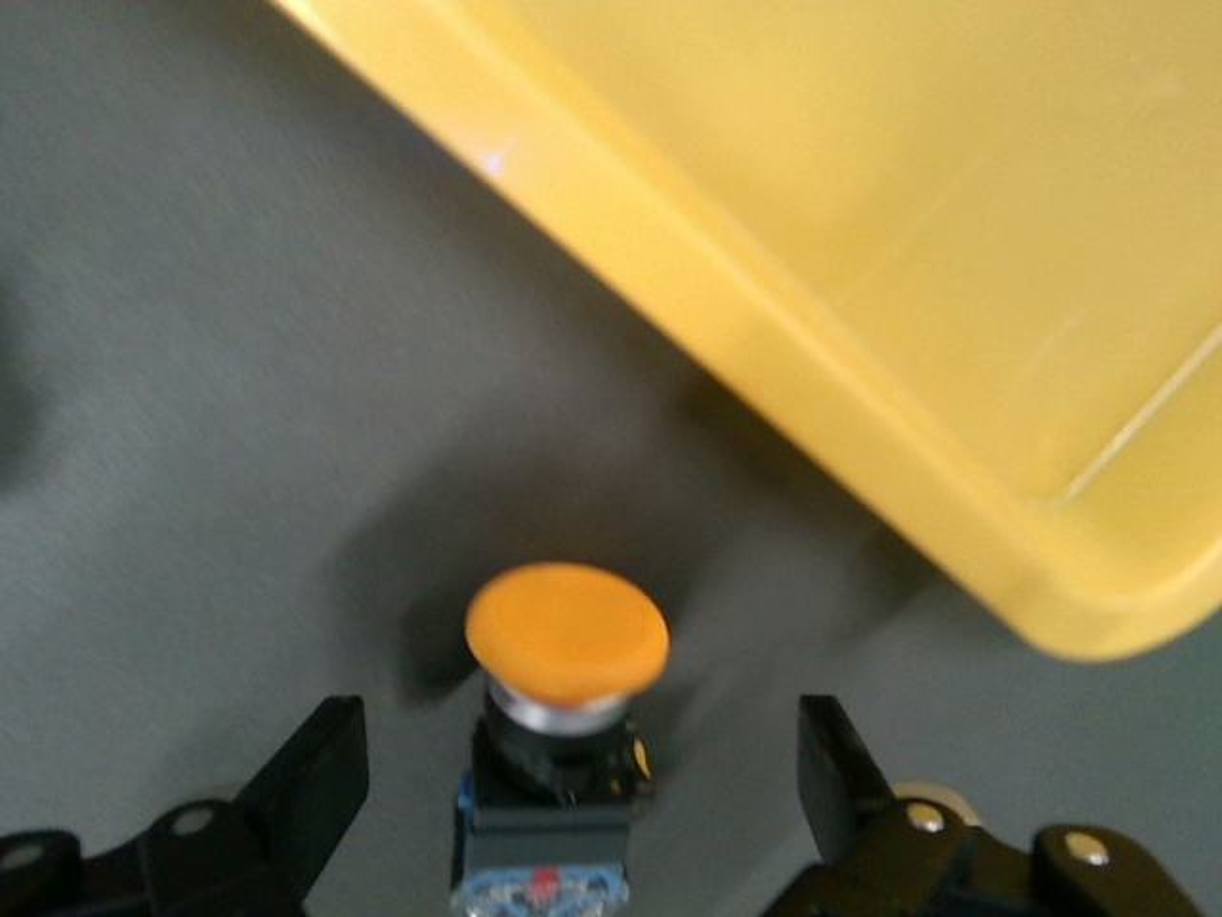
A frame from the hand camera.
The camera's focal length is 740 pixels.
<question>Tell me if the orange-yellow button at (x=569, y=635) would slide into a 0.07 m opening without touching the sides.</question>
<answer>Yes.</answer>
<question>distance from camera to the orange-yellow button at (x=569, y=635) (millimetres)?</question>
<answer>About 134 mm.</answer>
